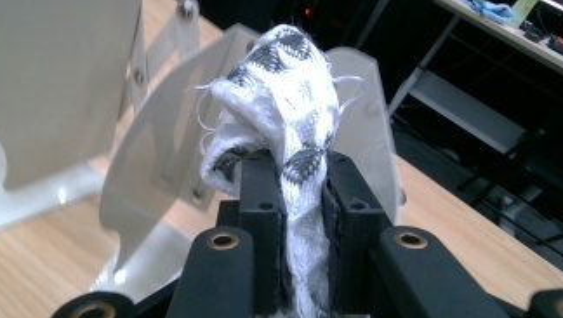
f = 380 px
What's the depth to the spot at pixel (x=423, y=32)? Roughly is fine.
~1849 mm
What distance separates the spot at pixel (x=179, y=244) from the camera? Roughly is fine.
~265 mm
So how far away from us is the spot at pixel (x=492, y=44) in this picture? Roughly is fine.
~1759 mm
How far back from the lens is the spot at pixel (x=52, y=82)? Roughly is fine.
~191 mm
